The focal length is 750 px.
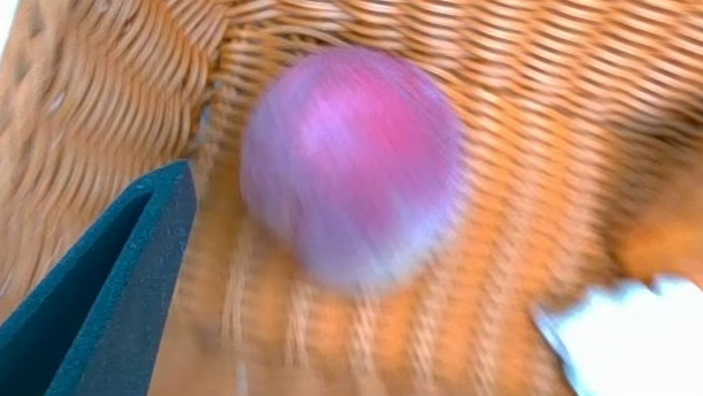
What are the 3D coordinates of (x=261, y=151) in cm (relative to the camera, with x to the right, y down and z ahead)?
(-2.9, -1.5, 25.1)

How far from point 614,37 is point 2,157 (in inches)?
7.94

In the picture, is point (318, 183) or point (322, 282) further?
point (322, 282)

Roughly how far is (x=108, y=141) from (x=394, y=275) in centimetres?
10.5

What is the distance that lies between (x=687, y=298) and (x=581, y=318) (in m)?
0.039

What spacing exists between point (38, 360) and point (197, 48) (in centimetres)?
20.7

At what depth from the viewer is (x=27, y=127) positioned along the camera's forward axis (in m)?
0.201

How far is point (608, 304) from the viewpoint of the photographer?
271mm

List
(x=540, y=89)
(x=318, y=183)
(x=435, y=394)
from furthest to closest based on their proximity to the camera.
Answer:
(x=540, y=89), (x=435, y=394), (x=318, y=183)

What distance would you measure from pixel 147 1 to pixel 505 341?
17.4 cm

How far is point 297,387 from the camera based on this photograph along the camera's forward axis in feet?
0.820

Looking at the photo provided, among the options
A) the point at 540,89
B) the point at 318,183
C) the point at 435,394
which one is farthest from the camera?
the point at 540,89

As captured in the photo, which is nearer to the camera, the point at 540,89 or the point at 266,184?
the point at 266,184

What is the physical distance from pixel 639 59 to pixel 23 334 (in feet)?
0.797

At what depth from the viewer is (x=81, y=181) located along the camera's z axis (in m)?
0.228

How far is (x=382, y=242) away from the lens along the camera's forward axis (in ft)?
0.822

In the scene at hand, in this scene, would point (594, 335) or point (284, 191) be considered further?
point (594, 335)

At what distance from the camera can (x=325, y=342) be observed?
0.273 metres

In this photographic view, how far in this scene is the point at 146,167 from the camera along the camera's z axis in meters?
0.263

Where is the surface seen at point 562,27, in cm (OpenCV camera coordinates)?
(7.6, -6.2, 26.6)

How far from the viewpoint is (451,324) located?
0.279m

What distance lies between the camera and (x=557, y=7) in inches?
10.20

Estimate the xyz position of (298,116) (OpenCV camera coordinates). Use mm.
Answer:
(-17, -26, 245)
